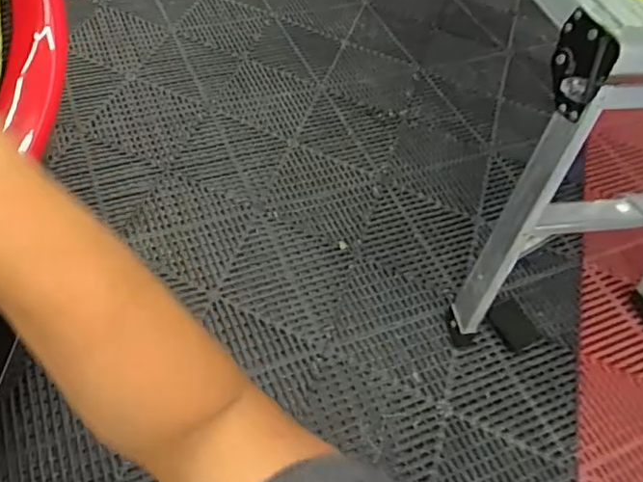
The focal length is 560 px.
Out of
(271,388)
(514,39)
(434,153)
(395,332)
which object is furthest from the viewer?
(514,39)

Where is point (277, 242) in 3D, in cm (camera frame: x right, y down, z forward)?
(-8.4, 0.0, 103.9)

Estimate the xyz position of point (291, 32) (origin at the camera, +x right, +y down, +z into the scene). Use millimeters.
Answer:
(-75, -536, 1387)

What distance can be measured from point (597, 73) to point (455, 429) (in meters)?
0.546

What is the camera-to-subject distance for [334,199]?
1128 millimetres

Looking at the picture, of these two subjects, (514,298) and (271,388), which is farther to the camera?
(514,298)

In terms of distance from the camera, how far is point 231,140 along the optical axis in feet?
3.737

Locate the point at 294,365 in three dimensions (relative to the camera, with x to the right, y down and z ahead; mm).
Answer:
(-48, 190, 922)

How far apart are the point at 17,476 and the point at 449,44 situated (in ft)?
4.280

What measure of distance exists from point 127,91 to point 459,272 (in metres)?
0.768

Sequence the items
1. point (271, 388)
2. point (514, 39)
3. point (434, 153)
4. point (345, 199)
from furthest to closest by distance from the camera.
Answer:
point (514, 39), point (434, 153), point (345, 199), point (271, 388)

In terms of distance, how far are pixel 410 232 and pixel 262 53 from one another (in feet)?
1.847

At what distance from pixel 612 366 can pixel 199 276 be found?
71.4cm

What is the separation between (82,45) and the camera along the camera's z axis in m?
1.188

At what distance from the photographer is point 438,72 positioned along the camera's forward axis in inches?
55.31

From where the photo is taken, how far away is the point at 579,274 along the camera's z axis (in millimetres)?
1200

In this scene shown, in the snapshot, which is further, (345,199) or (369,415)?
(345,199)

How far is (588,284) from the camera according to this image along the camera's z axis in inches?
46.81

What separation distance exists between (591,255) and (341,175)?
19.02 inches

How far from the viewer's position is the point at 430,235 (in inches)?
44.90

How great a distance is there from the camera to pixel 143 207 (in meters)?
1.005

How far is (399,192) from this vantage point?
46.22 inches

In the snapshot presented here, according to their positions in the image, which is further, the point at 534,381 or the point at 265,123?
the point at 265,123
